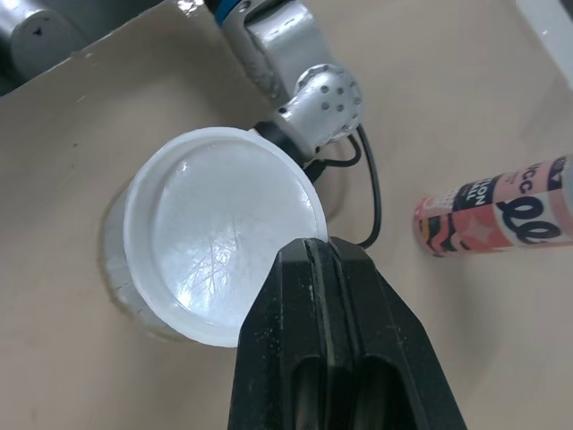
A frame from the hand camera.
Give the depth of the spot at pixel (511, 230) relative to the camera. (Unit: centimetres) 27.4 cm.
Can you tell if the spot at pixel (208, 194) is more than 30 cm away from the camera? Nope.
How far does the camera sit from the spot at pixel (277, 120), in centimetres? 25.1 cm.
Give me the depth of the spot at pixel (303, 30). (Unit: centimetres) 25.1 cm.
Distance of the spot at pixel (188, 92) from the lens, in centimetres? 28.8 cm.
